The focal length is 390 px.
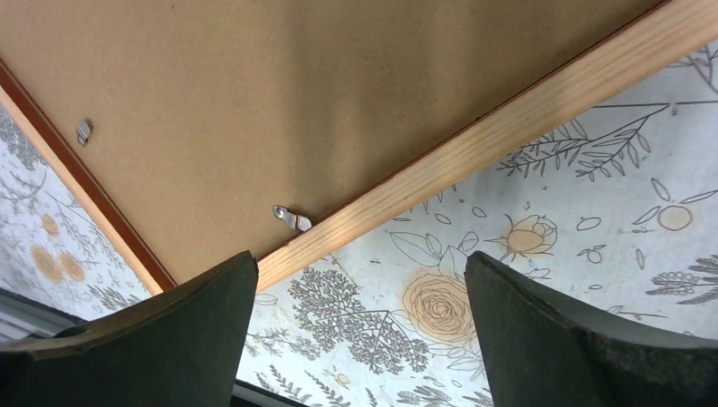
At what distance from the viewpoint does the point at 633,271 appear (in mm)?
143

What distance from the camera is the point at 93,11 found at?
195 mm

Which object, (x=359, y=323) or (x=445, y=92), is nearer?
(x=445, y=92)

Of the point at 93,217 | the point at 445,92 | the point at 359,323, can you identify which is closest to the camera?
the point at 445,92

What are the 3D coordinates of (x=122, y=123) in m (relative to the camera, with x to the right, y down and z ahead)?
(-0.131, -0.044, 0.218)

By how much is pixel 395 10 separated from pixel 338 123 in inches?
1.89

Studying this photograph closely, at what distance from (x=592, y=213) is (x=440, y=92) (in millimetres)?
71

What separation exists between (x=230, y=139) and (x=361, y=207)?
7.4 centimetres

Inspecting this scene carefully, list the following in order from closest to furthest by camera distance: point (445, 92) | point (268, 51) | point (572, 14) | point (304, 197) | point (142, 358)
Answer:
point (142, 358) → point (572, 14) → point (445, 92) → point (268, 51) → point (304, 197)

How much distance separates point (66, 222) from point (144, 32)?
0.647 ft

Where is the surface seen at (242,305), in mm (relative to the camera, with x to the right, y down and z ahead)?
(-39, 34, 130)

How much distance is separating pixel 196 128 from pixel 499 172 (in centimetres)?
14.5

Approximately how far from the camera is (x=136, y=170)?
9.01 inches

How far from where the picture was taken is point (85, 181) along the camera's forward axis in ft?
0.811

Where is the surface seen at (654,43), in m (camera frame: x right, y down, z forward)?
(0.082, -0.044, 0.107)

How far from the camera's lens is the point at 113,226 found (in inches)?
9.77

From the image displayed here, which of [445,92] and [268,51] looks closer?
[445,92]

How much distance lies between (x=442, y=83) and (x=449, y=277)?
0.282 ft

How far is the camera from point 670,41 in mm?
106

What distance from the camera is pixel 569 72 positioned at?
0.118m

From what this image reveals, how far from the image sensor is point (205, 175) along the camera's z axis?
207 millimetres

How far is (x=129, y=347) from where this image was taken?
6.9cm

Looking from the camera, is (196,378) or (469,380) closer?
(196,378)
